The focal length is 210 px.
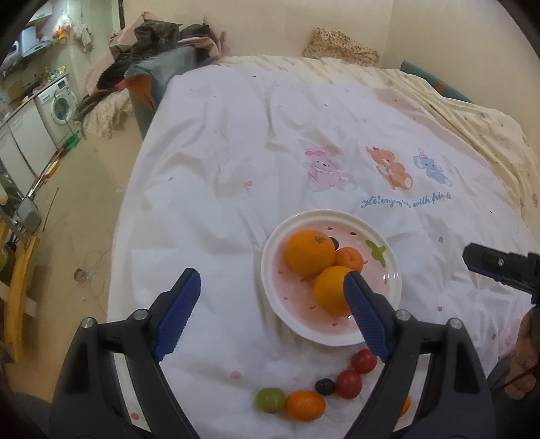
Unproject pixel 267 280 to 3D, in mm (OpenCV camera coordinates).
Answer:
(-4, 74, 237)

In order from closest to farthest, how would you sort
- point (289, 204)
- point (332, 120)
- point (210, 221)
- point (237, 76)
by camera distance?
point (210, 221) → point (289, 204) → point (332, 120) → point (237, 76)

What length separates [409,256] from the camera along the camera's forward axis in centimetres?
27.8

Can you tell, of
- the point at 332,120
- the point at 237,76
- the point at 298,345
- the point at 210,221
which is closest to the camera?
the point at 298,345

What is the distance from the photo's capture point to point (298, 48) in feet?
3.87

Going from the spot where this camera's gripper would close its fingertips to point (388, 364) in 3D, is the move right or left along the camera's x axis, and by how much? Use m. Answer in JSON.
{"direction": "right", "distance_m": 0.038}

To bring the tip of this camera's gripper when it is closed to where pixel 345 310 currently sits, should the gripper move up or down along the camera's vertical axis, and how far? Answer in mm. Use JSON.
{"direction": "down", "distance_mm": 69}

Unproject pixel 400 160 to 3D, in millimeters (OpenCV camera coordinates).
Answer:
(318, -138, 428)

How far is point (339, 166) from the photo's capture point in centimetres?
40.2

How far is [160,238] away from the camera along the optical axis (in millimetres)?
256

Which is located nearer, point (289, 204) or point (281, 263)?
point (281, 263)

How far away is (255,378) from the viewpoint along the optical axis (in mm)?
174

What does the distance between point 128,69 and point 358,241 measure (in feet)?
1.78

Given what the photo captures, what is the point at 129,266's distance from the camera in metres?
0.24

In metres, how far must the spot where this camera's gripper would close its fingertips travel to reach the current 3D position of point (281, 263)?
0.14

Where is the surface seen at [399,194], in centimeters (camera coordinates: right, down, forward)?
(26.4, -4.6, 37.0)

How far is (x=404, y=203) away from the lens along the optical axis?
35.2 centimetres

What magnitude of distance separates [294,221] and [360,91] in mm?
742

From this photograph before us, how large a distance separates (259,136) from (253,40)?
3.975ft

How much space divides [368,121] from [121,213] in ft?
2.17

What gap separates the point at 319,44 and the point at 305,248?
5.246 feet

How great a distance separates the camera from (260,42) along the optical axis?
3.513 ft

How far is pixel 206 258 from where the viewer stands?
253 mm

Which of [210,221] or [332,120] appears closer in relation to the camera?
[210,221]

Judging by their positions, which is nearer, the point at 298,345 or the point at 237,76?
the point at 298,345

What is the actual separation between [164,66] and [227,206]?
15.23 inches

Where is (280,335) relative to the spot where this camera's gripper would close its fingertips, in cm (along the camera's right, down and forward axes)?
(1.1, 10.0, 8.0)
